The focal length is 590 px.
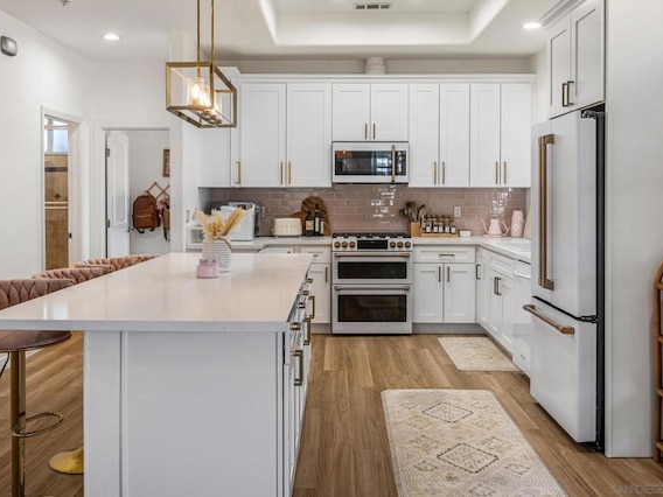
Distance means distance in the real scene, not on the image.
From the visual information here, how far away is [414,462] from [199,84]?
6.85 feet

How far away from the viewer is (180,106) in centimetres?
276

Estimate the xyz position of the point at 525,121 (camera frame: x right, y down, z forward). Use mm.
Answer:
(1892, -1233, 5726)

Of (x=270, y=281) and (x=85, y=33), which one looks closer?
(x=270, y=281)

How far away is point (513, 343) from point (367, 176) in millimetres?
2132

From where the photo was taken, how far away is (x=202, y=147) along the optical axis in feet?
18.7

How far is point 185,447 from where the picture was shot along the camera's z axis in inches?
76.7

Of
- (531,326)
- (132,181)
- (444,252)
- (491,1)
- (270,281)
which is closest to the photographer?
(270,281)

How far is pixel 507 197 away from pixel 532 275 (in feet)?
8.89

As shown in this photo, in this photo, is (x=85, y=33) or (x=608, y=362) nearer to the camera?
(x=608, y=362)

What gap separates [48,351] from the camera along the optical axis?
4.90 m

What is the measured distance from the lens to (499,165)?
226 inches

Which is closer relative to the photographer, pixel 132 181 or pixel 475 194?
pixel 475 194

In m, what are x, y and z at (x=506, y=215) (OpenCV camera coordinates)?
(1.81, -0.35, 6.10)

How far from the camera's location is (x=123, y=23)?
4.79 meters

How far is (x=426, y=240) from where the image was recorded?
5574 mm

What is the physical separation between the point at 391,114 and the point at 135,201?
371 centimetres

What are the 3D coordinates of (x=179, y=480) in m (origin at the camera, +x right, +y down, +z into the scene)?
(-0.51, 0.77, 1.95)

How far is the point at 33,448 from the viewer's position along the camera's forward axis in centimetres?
295

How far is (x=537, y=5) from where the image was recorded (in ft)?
14.2

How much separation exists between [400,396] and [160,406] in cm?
216

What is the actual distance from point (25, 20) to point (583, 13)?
4109 mm

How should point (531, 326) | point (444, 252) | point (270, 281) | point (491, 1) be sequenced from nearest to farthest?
point (270, 281) < point (531, 326) < point (491, 1) < point (444, 252)
